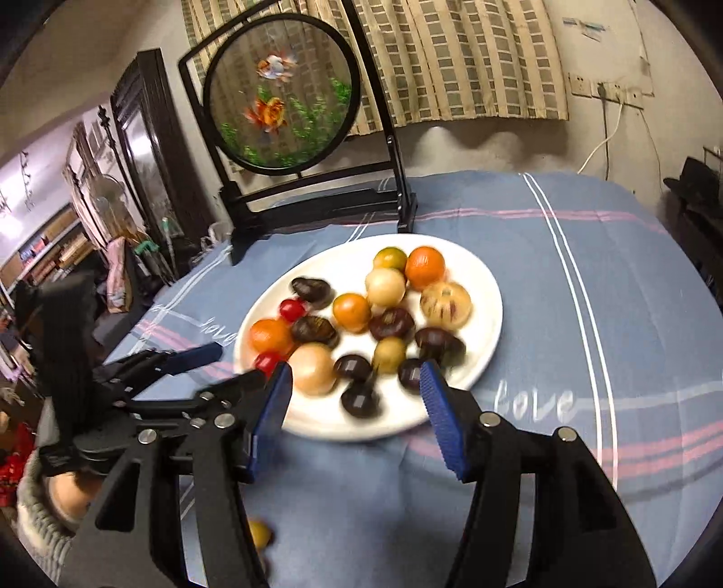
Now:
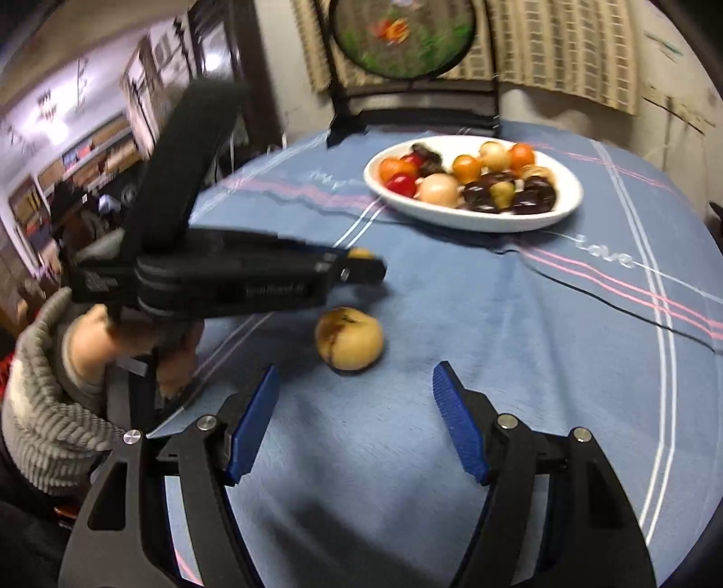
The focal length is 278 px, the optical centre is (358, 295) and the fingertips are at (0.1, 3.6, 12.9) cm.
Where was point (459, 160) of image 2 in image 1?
[340, 302]
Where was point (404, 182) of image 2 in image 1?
[269, 365]
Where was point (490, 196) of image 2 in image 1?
[373, 369]
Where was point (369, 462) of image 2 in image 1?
out of view
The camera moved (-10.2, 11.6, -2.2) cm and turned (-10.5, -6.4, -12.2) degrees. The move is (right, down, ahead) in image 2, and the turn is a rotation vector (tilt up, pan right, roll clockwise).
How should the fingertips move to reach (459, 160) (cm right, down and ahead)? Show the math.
Match in image 1: (340, 302)
Lens distortion: too large to triangulate
Estimated depth ≈ 27.8 cm
Right of the camera ≈ 11.7 cm
Down from the camera ≈ -15.6 cm
From the fingertips = (right, down, depth) − fingertips = (11.7, -15.6, 27.8) − (0.1, 3.6, 12.9) = (11.6, -19.2, 14.9) cm
Would closing now pinch that exact spot? no
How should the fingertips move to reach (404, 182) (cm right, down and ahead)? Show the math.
Match in image 1: (269, 365)
Lens distortion: too large to triangulate
Estimated depth ≈ 25.7 cm
Right of the camera ≈ 4.6 cm
Down from the camera ≈ -11.2 cm
From the fingertips = (right, down, depth) − fingertips = (4.6, -11.2, 25.7) − (0.1, 3.6, 12.9) = (4.5, -14.8, 12.8) cm
Would closing now pinch that exact spot? no
